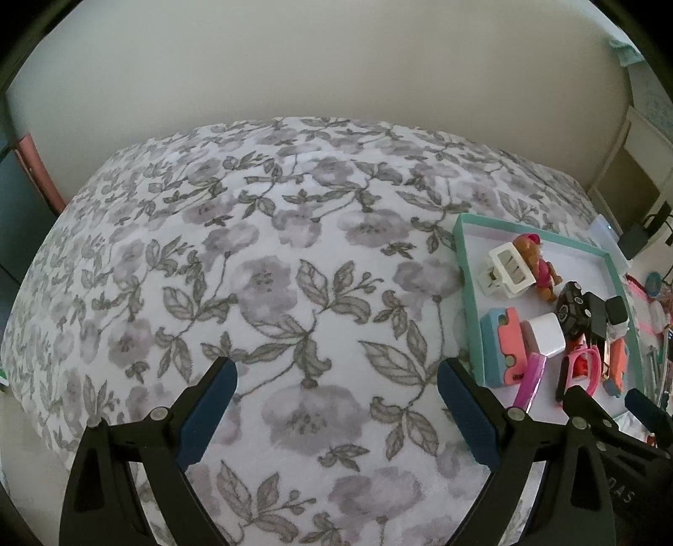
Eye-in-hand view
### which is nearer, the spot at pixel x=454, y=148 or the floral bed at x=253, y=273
the floral bed at x=253, y=273

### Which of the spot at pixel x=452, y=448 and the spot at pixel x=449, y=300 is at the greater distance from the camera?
the spot at pixel x=449, y=300

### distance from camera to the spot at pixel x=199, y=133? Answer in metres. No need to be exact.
0.44 m

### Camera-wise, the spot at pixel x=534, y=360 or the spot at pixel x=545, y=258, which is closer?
the spot at pixel x=534, y=360

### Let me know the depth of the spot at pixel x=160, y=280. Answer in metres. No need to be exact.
0.25 m

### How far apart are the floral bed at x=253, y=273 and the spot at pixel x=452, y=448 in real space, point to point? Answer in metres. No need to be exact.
0.24 m

